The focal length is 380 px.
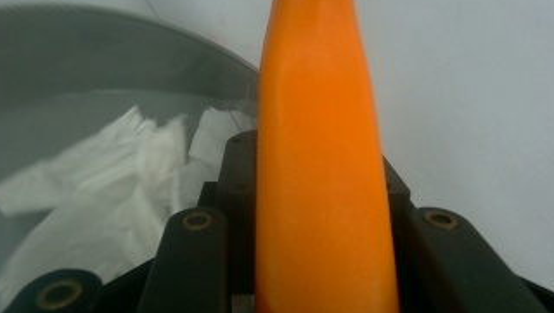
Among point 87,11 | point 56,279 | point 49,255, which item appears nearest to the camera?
point 56,279

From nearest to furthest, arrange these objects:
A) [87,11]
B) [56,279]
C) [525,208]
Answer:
[56,279], [525,208], [87,11]

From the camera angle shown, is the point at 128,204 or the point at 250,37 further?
the point at 250,37

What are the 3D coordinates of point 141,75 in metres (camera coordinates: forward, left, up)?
(0.155, 0.057, 0.034)

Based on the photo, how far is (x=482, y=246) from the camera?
0.068m

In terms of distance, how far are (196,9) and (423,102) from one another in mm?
110

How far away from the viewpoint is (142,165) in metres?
0.133

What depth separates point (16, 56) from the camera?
0.486ft

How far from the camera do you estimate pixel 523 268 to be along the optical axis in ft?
0.448

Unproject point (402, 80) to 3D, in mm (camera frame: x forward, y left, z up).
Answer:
(162, -54, 33)

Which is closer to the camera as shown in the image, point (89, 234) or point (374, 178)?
point (374, 178)

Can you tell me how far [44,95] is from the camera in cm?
14.7

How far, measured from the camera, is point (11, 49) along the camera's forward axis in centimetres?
14.9

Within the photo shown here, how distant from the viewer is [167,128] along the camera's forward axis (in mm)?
144

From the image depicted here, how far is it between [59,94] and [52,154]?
0.029 m

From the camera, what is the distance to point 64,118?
14.4cm

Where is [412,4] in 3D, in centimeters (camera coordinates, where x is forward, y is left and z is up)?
(17.7, -6.4, 7.2)

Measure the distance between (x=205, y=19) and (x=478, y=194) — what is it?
136 millimetres

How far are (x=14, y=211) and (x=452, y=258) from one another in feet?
0.429

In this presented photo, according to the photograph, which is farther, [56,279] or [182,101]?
[182,101]

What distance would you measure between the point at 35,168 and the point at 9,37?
0.208 feet

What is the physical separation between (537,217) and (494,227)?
0.057 feet

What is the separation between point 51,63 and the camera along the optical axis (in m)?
0.151
